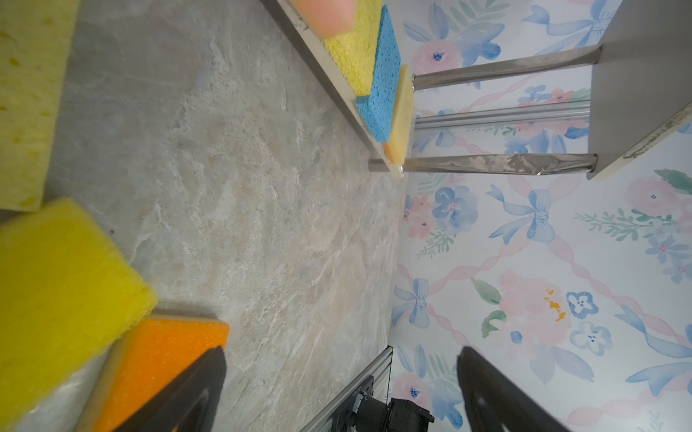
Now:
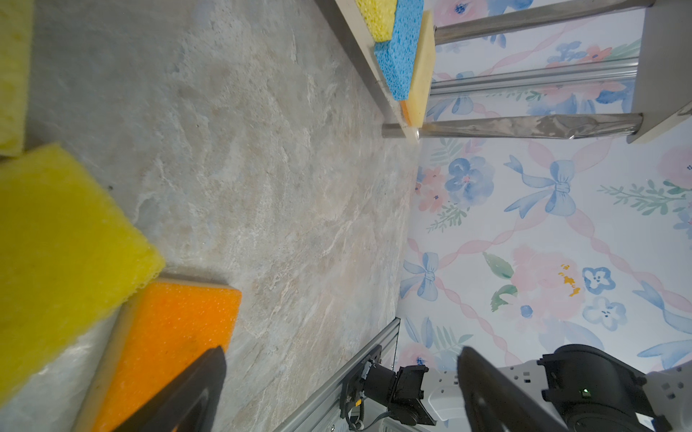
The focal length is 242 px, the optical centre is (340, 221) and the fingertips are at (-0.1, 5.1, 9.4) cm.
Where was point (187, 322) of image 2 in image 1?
[175, 357]
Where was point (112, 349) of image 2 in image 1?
[102, 386]
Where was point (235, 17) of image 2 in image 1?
[232, 78]
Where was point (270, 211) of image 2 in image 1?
[259, 245]
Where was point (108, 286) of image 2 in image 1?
[103, 324]
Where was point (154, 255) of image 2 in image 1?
[148, 293]
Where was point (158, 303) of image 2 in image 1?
[149, 339]
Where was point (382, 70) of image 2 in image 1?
[363, 118]
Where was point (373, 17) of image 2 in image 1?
[353, 78]
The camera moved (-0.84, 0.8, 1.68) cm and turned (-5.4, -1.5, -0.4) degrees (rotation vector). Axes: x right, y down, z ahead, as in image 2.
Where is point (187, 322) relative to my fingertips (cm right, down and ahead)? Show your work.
Match in image 1: (175, 357)
Lens distortion: small
With the camera's turn undone = (175, 357) rotated by (5.4, 1.5, 0.4) degrees = (191, 325)
Shift in x = 191 - 187 = 4 px, too small to triangulate
Estimated depth ≈ 15.6 cm
Right of the camera ≈ -9.9 cm
Down from the camera ≈ 6.1 cm
From the fingertips = (right, down, depth) - fingertips = (-9.9, 6.1, 15.6) - (-0.1, 5.1, 9.4) = (-9.8, 1.0, 6.2) cm
Between the fingers? no
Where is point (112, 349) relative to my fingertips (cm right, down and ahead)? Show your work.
Match in image 1: (102, 386)
Lens distortion: small, but non-square pixels can throw off triangulation
Estimated depth ≈ 13.3 cm
Right of the camera ≈ -12.5 cm
Down from the camera ≈ 6.6 cm
From the fingertips = (right, down, depth) - fingertips = (-12.5, 6.6, 13.3) - (-0.1, 5.1, 9.4) = (-12.4, 1.5, 3.9) cm
Between the fingers? no
